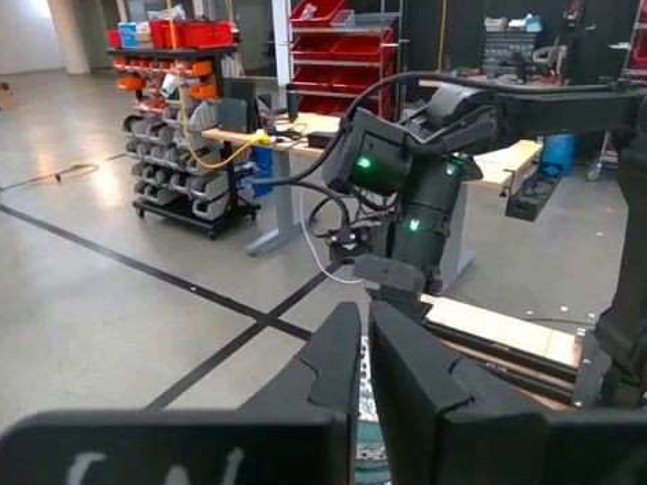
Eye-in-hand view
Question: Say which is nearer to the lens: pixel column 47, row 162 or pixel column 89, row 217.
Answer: pixel column 89, row 217

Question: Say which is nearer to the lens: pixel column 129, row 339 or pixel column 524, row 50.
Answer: pixel column 129, row 339

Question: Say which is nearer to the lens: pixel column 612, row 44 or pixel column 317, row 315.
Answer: pixel column 317, row 315

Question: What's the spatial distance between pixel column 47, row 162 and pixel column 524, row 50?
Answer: roughly 5.09 m

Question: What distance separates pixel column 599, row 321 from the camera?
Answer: roughly 0.64 m

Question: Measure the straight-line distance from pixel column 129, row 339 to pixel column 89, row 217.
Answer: roughly 1.80 m

